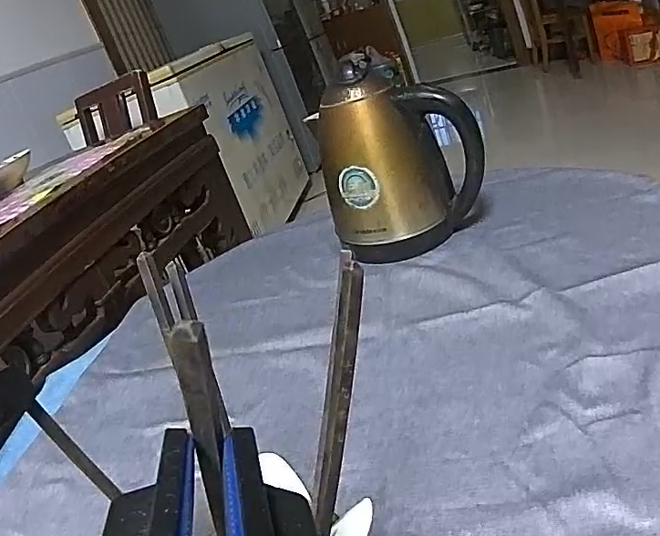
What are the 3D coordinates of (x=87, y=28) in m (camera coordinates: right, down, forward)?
(-1.126, -1.199, 2.377)

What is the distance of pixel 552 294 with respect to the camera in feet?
1.696

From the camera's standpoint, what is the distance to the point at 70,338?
69.6 cm

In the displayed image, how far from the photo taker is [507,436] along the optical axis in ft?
1.266

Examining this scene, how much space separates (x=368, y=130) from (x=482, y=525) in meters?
0.443

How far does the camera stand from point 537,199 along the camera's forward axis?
713 millimetres

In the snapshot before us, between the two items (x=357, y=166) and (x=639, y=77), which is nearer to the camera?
(x=357, y=166)

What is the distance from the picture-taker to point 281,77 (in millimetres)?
2968

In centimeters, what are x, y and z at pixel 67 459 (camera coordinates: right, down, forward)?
(-25.8, 19.4, 49.4)

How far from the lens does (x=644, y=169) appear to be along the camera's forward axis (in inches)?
81.11

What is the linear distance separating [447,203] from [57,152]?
1.906 metres

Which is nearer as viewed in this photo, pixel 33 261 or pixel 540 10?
pixel 33 261

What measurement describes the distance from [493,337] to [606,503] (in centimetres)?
20.7

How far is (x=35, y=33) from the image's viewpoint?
201.4 centimetres

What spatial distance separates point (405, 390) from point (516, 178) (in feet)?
1.495

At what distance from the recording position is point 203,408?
11.7cm

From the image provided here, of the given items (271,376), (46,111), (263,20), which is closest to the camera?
(271,376)

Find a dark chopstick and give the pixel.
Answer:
(197, 376)
